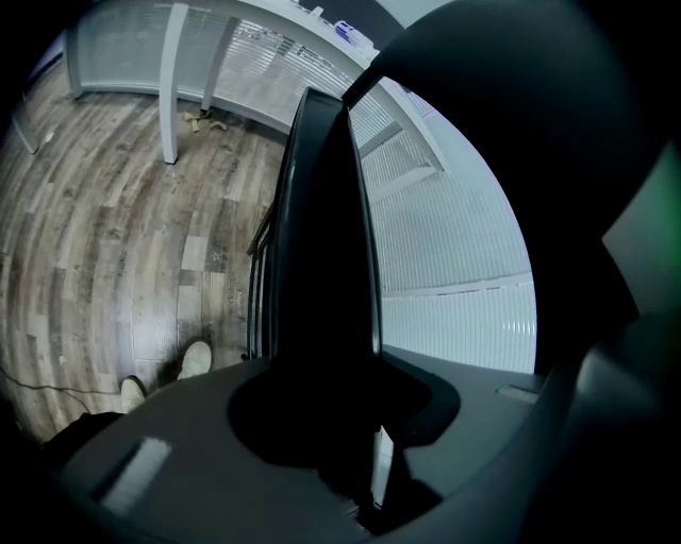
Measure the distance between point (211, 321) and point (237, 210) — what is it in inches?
20.38

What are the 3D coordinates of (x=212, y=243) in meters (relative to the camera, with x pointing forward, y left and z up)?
(0.588, 0.542, 0.114)

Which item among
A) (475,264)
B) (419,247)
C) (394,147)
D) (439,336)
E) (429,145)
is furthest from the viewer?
(394,147)

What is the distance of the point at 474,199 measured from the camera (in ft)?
1.935

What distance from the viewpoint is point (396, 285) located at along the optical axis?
890 mm

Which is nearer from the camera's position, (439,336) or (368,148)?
(439,336)

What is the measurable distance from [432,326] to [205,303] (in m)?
1.030

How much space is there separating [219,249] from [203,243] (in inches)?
2.89

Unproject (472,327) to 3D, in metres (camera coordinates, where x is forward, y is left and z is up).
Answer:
(0.560, -0.597, -0.256)

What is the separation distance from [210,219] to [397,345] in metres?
1.146

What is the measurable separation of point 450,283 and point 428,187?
54.2 cm

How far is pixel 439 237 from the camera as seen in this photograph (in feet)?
2.366

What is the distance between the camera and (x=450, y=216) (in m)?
0.682

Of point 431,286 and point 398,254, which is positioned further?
point 398,254

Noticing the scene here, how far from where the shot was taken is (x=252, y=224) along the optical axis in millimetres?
719

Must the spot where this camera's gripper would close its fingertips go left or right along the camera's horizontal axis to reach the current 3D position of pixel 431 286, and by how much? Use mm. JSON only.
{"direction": "right", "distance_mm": 464}

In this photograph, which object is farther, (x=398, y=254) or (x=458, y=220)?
(x=398, y=254)

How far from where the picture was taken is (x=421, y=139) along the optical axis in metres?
0.489

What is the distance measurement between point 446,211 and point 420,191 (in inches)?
8.16

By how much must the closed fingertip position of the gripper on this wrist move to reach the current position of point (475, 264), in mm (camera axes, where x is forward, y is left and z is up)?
(475, -604, 80)

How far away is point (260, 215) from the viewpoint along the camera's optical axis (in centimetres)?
74.9

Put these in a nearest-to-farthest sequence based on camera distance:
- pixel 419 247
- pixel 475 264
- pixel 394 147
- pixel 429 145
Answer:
pixel 429 145 → pixel 475 264 → pixel 419 247 → pixel 394 147

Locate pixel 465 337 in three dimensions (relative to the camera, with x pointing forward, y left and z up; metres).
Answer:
(0.577, -0.576, -0.304)

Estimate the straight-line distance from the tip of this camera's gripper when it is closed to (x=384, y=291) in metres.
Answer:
0.883

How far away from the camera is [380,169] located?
1079 mm

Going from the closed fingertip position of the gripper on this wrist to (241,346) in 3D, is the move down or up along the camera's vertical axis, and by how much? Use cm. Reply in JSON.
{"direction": "down", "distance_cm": 28.0}

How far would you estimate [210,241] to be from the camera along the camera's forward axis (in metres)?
0.584
